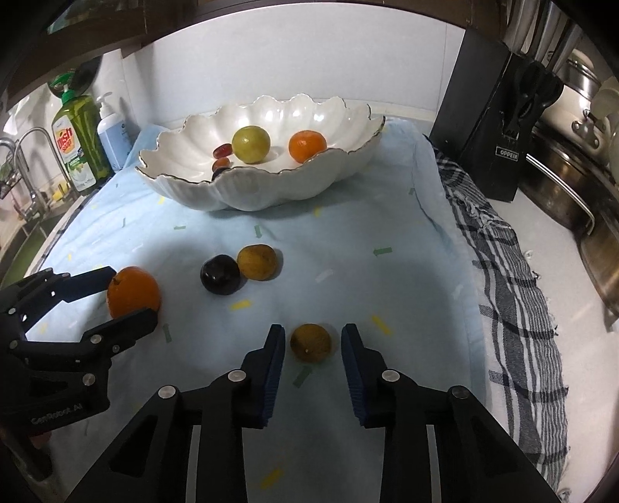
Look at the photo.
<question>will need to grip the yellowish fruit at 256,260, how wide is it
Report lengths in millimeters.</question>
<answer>26 millimeters</answer>
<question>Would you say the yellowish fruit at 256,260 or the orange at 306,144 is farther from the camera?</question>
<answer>the orange</answer>
